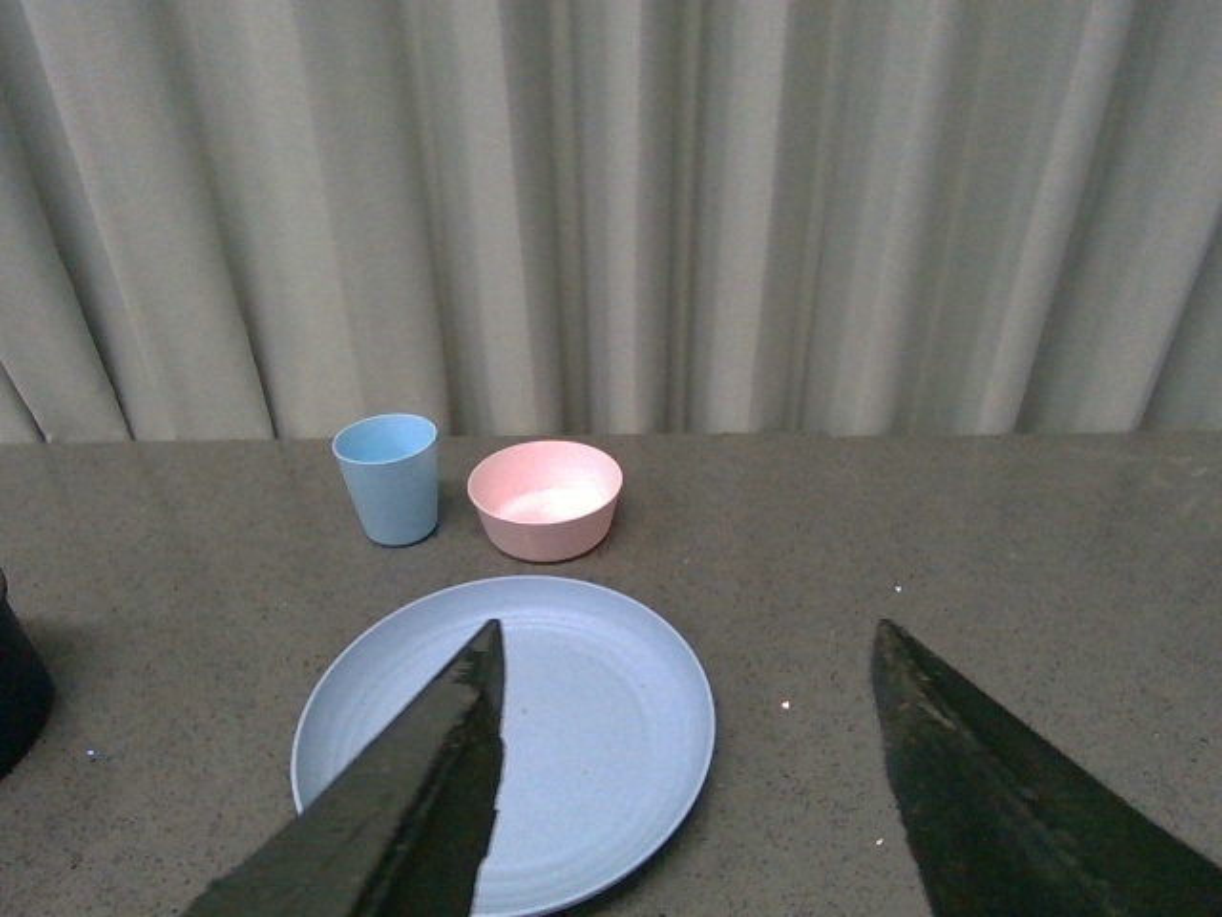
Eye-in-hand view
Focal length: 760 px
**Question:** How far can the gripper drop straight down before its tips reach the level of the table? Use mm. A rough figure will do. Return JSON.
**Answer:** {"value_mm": 277}

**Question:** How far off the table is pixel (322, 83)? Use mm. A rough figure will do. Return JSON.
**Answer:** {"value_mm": 316}

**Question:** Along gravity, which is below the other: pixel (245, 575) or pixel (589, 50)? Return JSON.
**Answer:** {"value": "pixel (245, 575)"}

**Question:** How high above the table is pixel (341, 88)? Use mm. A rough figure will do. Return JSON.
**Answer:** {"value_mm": 312}

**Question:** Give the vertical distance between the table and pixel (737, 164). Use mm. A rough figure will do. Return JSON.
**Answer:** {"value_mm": 246}

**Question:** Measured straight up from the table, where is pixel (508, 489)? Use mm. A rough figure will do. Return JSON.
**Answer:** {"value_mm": 16}

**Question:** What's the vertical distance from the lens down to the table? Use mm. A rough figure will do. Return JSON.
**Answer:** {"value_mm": 347}

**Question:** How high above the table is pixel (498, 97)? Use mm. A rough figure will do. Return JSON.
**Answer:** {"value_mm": 302}

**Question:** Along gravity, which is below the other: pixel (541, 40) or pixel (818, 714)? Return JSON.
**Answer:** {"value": "pixel (818, 714)"}

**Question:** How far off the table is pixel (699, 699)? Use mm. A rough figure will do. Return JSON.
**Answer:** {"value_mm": 25}

